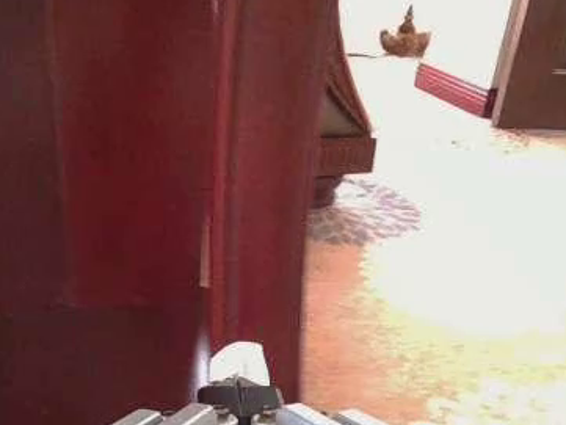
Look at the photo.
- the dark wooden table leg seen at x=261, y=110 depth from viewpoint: 0.404 m.
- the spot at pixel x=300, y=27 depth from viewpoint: 0.383 m.
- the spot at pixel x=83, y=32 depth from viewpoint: 0.686 m.
